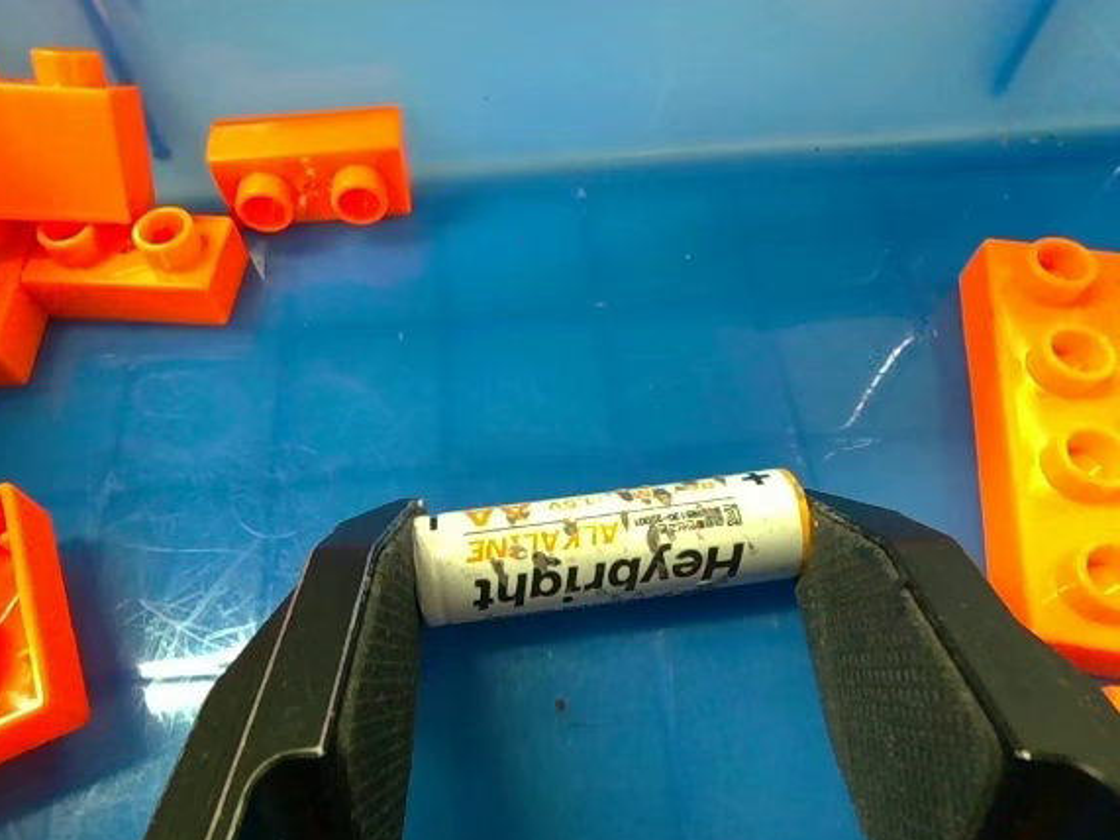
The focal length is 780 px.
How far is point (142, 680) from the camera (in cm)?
10.2
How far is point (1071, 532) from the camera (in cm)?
9.6
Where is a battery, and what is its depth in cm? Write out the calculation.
Pixel: (609, 546)
Opposite edges: (416, 572), (807, 521)
Span in the image = √((807 − 416)² + (572 − 521)²) = 394 px
Physical span ≈ 4.8 cm
Distance from the camera = focal length × physical span / span in the image = 780 × 4.8 / 394 = 9.5 cm
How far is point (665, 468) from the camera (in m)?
0.113
